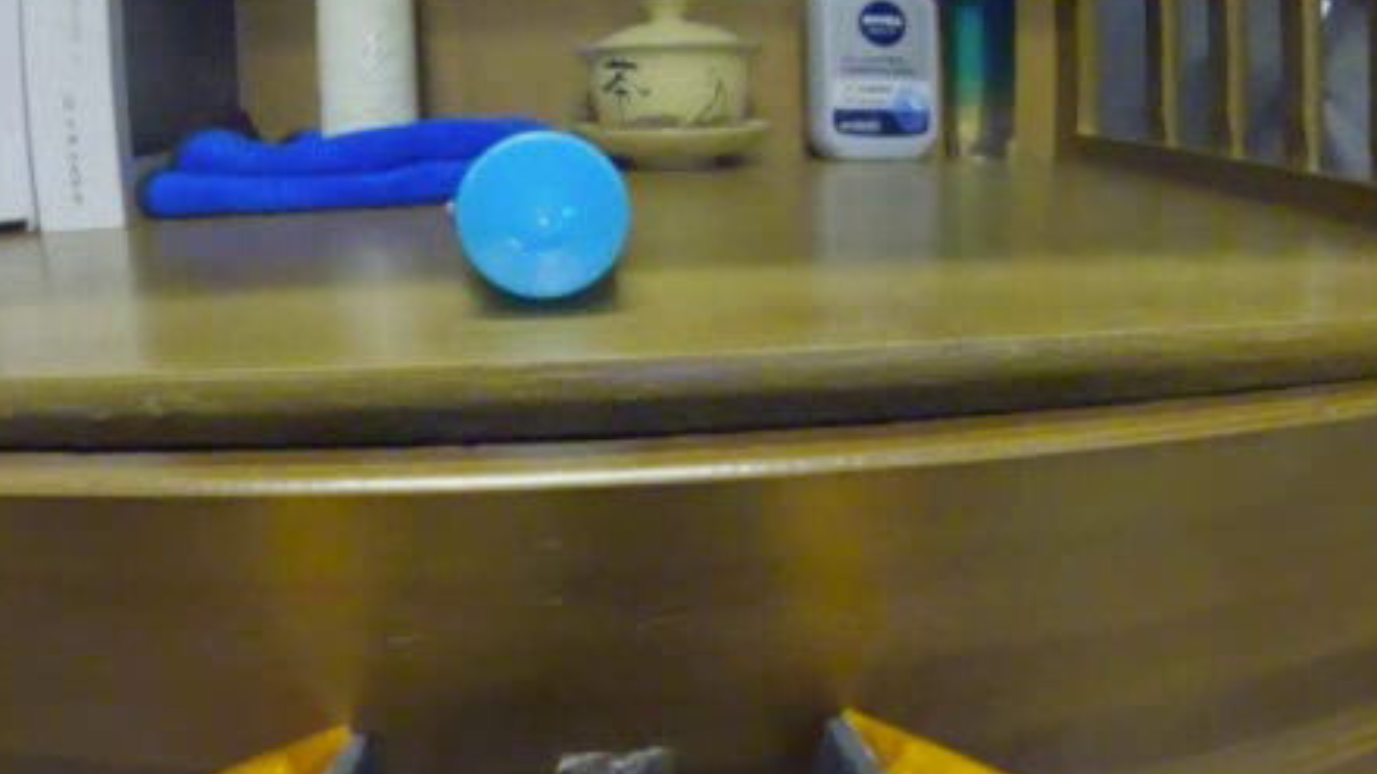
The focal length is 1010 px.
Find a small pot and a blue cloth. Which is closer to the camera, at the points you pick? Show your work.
Small pot: pixel (666, 70), depth: about 39.7 cm
Blue cloth: pixel (401, 163), depth: about 34.4 cm
Depths: 34.4 < 39.7
Closer: blue cloth
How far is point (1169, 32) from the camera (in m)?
0.369
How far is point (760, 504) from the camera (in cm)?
12.9
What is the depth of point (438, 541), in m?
0.129
